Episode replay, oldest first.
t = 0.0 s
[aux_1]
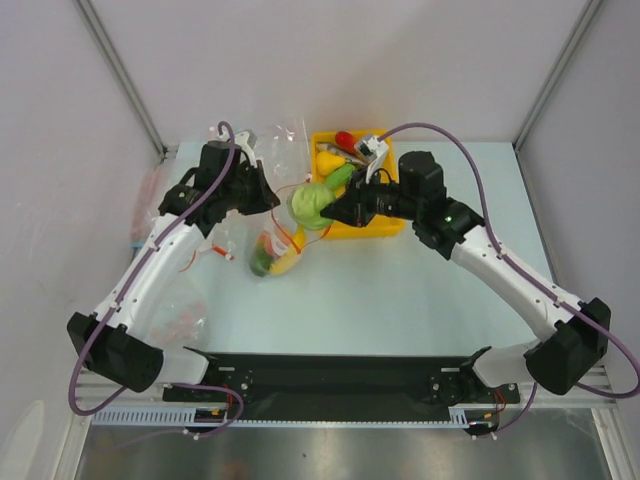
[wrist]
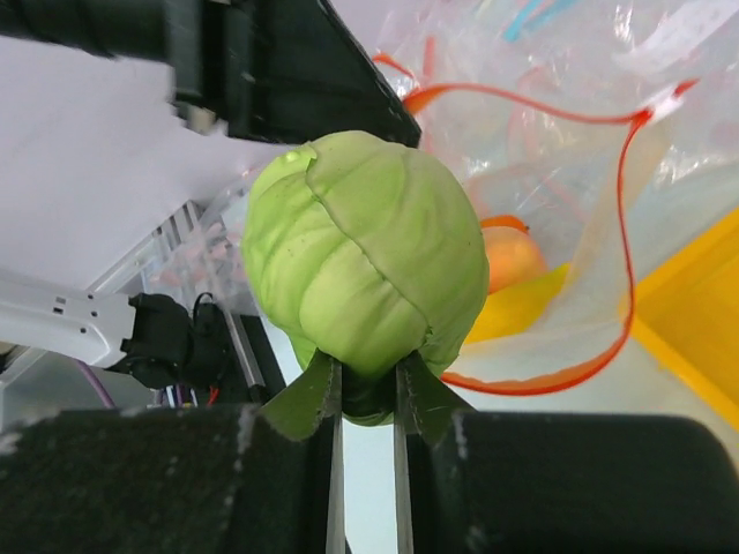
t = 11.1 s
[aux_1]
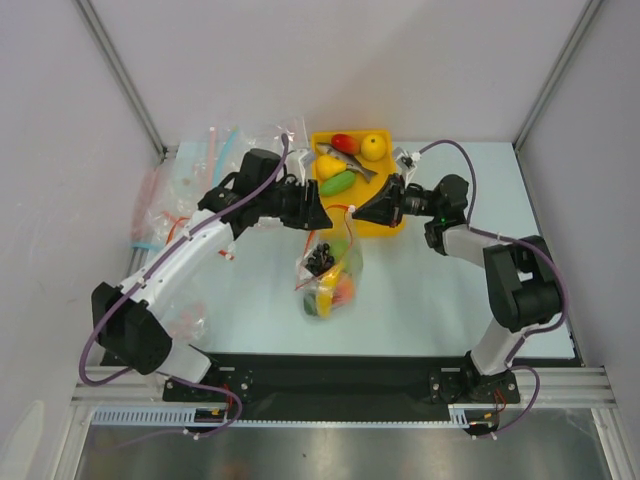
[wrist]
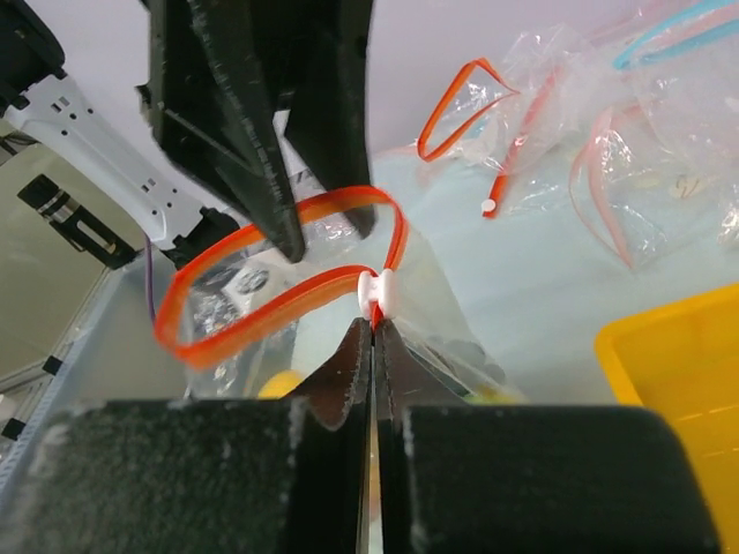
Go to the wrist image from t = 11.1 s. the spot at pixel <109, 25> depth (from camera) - 62.1 cm
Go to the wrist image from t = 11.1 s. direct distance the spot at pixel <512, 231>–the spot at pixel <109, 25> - 61.2 cm
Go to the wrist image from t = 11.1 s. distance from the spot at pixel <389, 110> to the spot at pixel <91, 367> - 63.0 cm
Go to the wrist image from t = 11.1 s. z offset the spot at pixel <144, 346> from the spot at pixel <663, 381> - 37.4 cm
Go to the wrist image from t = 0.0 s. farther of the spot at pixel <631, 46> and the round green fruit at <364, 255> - the spot at pixel <631, 46>
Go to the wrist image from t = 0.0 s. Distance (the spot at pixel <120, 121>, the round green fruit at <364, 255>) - 61.1 cm
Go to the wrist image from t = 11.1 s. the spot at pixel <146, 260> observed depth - 81.7 cm
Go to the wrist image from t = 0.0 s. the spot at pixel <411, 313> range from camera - 12.8 cm
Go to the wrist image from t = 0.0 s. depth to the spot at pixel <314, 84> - 19.4 cm
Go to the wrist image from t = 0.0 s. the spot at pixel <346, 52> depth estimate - 18.8 cm
